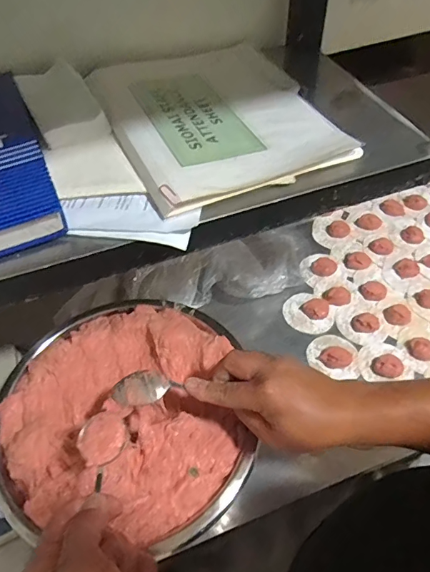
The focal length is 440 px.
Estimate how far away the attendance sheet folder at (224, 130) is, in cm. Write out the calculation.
Endpoints: (152, 200), (360, 142)
Real size ≈ 25.4 cm
Apparent size = √((360 - 152)² + (200 - 142)²) = 216 px
Distance = focal length × real size / apparent size = 440 × 25.4 / 216 = 51.7 cm
